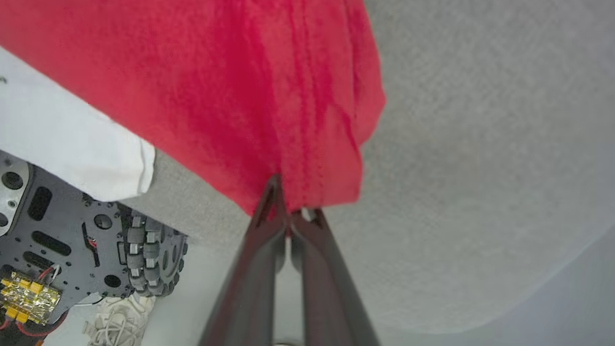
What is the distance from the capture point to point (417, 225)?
0.196 metres

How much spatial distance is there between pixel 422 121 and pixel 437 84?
20 mm

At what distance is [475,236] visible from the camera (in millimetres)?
206

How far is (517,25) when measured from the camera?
6.02 inches

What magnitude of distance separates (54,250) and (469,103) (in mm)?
572

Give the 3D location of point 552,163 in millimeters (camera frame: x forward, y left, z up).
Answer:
(194, -152, 6)

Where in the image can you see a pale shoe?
(115, 326)

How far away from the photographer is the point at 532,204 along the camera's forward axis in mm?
202

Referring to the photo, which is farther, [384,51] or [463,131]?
[463,131]

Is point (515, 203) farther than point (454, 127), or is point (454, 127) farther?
point (515, 203)

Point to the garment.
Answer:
(198, 58)

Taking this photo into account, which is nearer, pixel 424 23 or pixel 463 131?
pixel 424 23

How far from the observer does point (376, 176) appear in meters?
0.179

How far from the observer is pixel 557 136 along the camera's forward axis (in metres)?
0.187

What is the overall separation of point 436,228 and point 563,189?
86mm

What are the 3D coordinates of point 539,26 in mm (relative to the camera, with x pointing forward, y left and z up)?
(155, -118, 74)

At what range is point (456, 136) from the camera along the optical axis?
17.4 cm

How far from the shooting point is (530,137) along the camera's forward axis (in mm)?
183

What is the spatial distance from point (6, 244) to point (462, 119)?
2.066 ft
